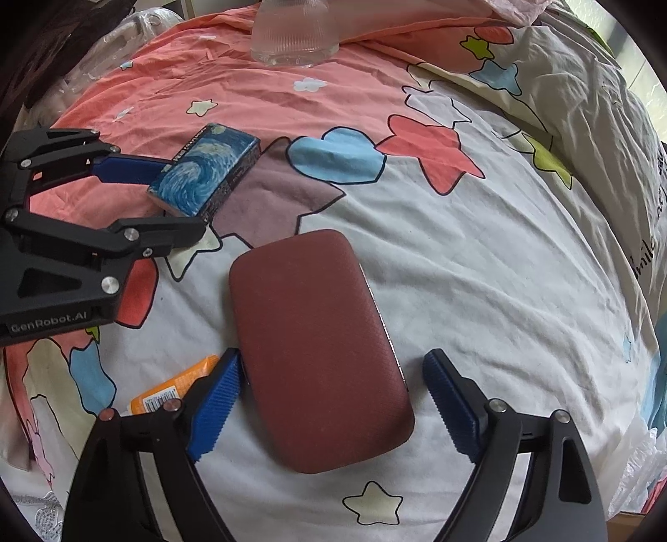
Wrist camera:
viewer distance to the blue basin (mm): not in view
box in view: true
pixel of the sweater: sweater not visible
dark red flat case (x, y): x=319, y=346
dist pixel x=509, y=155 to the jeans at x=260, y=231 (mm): not in view
orange packet (x, y): x=175, y=389
pixel x=412, y=263 observed depth (mm): 128
